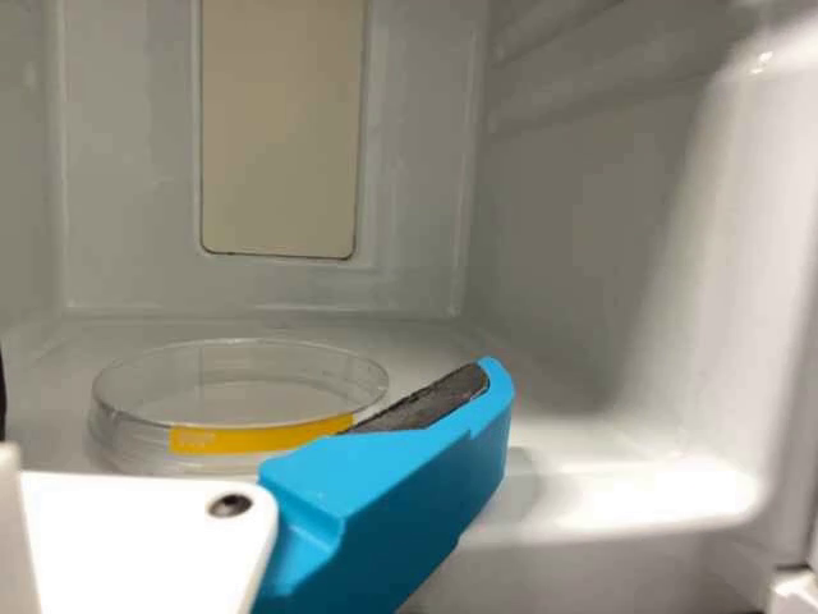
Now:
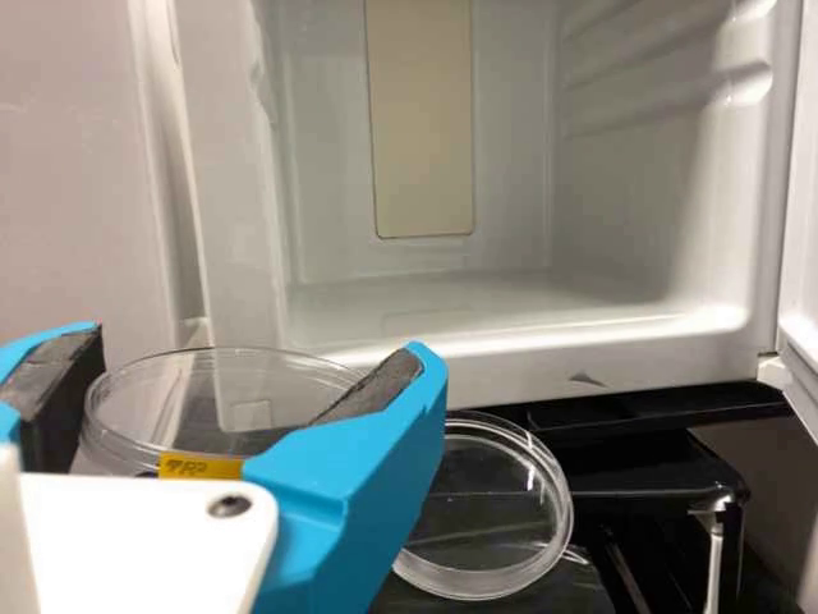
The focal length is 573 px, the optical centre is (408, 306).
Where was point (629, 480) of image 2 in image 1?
out of view
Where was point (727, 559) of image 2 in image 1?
out of view
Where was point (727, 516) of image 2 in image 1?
out of view
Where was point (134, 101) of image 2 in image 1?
out of view
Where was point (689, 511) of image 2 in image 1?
out of view
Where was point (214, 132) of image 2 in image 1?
out of view
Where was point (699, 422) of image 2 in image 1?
out of view
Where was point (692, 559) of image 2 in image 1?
out of view
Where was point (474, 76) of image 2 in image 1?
out of view
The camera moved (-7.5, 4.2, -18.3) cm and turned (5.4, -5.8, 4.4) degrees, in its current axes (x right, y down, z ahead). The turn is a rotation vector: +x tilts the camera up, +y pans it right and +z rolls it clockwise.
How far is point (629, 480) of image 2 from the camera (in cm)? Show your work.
Match in image 1: out of view, so can't triangulate
Depth ≈ 31.3 cm
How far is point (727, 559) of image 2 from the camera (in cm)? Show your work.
Match in image 1: out of view, so can't triangulate
Depth ≈ 30.7 cm
